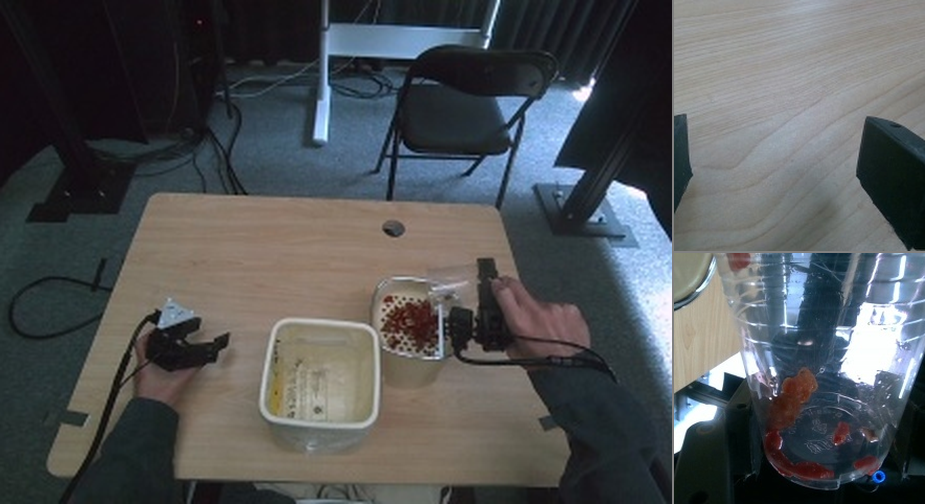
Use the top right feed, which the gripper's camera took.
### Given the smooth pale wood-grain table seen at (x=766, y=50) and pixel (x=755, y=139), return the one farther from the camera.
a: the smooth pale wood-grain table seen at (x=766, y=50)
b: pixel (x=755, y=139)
a: the smooth pale wood-grain table seen at (x=766, y=50)

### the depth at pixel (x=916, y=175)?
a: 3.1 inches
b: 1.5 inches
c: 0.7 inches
a: 3.1 inches

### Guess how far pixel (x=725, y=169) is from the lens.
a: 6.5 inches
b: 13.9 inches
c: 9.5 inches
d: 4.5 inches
d: 4.5 inches

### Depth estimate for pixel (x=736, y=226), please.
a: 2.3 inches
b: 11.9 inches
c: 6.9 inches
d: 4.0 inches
d: 4.0 inches

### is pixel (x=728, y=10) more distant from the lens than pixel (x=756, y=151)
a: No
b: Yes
b: Yes

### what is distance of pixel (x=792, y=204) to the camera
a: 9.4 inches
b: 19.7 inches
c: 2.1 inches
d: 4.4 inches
d: 4.4 inches

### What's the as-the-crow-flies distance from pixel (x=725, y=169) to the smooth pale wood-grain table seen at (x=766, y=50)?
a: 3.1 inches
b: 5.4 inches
a: 3.1 inches

